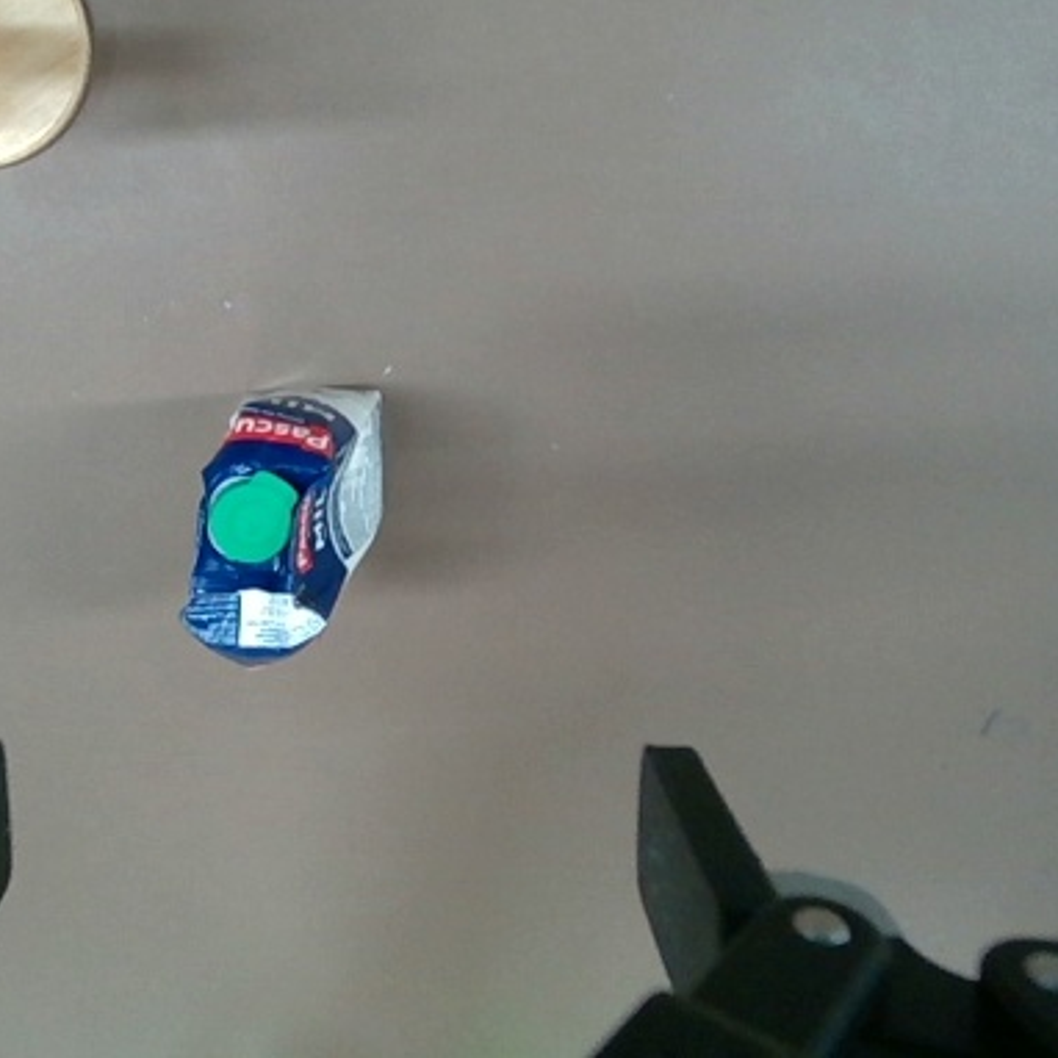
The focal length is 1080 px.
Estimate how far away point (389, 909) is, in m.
0.645
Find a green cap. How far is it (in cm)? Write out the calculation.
Pixel: (256, 505)
Edge pixels: (240, 563), (261, 471)
Span in pixels = sqrt((261 - 240)^2 + (563 - 471)^2) = 94 px
Physical span: about 3.6 cm
Distance = focal length * physical span / span in pixels = 1080 * 3.6 / 94 = 41.4 cm
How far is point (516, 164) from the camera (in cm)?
57.2
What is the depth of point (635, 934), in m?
0.649
